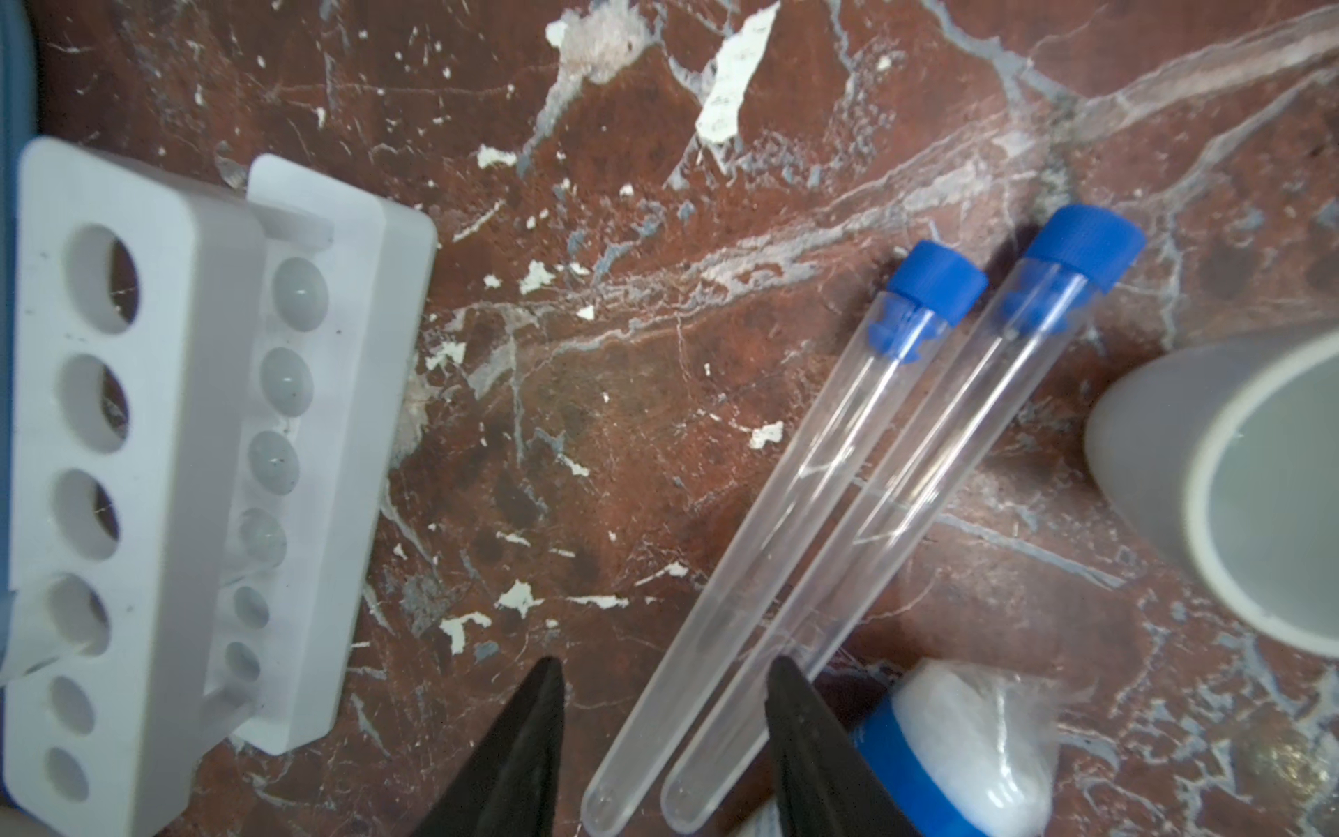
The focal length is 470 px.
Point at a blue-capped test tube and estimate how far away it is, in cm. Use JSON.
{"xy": [1085, 248], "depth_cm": 8.5}
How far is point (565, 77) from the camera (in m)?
0.11
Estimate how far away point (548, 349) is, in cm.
11.9
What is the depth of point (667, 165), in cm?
10.7
